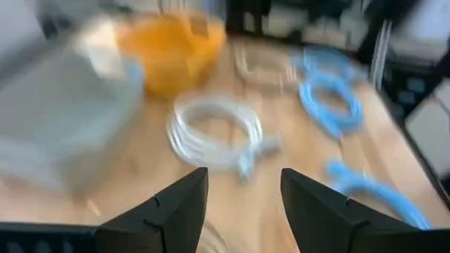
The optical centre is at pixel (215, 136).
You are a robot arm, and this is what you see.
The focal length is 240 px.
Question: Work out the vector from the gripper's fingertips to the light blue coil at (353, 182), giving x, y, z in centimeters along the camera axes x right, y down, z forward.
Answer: (15.2, 3.6, 17.3)

